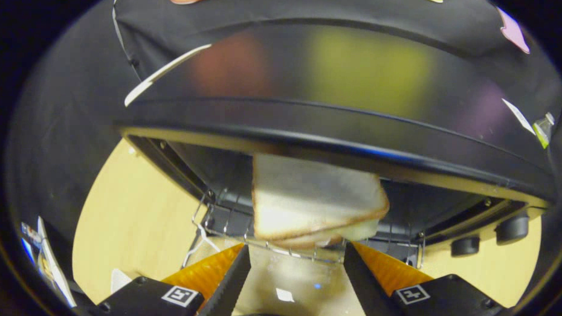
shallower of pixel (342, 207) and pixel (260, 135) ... pixel (260, 135)
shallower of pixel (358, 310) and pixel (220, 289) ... pixel (220, 289)
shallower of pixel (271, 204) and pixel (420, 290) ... pixel (420, 290)
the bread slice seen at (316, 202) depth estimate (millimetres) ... 124
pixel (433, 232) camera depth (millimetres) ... 125
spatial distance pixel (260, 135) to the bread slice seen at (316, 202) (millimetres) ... 76
